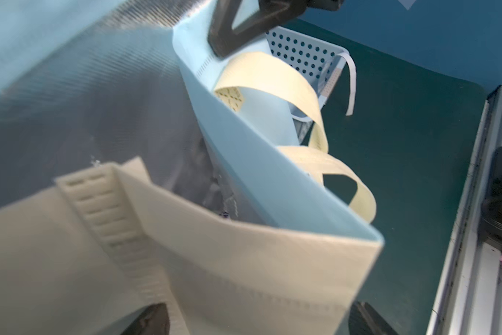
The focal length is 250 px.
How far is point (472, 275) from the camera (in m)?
0.307
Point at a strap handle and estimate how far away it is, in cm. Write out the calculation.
Position in the image: (255, 71)
Endpoints: (226, 65), (322, 118)
Apparent size = √((322 - 226)² + (118 - 65)²) = 110 px
True size ≈ 7.0 cm
Distance from the camera = focal length · true size / apparent size = 250 · 7.0 / 110 = 15.9 cm
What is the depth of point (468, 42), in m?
0.527
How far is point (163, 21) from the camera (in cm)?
12.6
